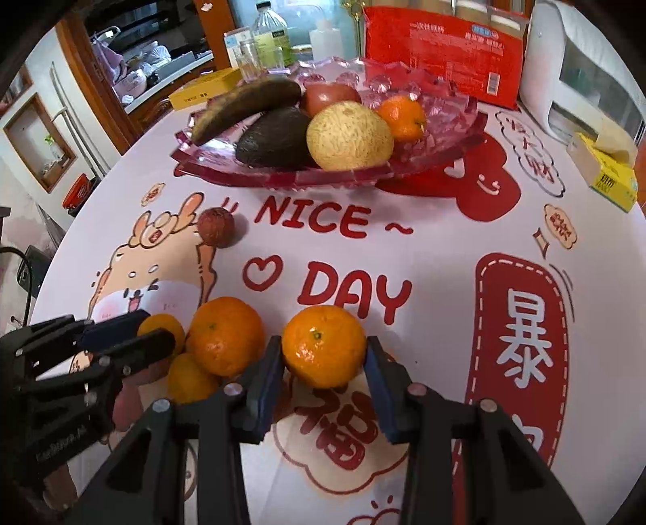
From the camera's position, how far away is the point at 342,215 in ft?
0.61

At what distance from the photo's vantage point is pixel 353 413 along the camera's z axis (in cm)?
12.3

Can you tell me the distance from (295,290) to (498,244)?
0.16 meters

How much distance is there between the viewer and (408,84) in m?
0.21

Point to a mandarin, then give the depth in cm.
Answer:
(323, 345), 10.2 cm

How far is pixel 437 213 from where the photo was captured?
7.04 inches

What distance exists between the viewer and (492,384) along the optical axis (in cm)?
11.7

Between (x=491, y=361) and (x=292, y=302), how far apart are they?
0.14 meters

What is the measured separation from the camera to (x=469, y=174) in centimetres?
19.7

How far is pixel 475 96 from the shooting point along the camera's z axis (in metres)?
0.27

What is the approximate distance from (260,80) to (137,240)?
20.4 centimetres

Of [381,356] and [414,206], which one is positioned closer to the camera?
[381,356]

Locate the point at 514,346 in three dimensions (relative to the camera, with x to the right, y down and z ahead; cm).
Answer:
(12.8, 4.6, 12.4)

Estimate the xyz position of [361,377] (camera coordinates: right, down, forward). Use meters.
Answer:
(0.022, 0.057, 0.132)

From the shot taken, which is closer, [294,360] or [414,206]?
[294,360]

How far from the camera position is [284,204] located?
0.20 meters

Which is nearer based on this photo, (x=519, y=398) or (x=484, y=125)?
(x=519, y=398)

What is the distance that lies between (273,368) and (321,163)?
0.465 ft
